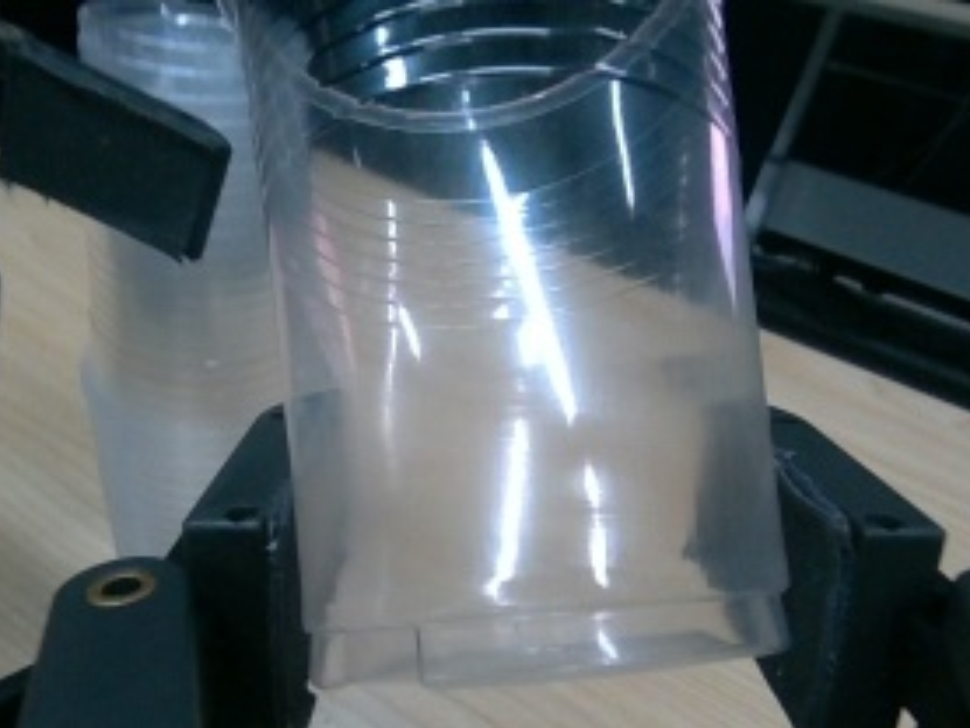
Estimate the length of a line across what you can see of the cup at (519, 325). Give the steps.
Physical size ≈ 4.7 cm
Endpoints: (287, 352), (750, 300)
Size in the image = √((750 - 287)² + (352 - 300)²) = 466 px
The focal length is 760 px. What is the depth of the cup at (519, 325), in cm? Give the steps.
Depth = focal length × physical size / size in the image = 760 × 4.7 / 466 = 7.7 cm
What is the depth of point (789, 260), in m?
2.055
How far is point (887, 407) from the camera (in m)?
0.439
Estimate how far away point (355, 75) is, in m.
0.073
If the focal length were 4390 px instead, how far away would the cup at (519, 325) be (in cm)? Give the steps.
Depth = focal length × physical size / size in the image = 4390 × 4.7 / 466 = 44.3 cm
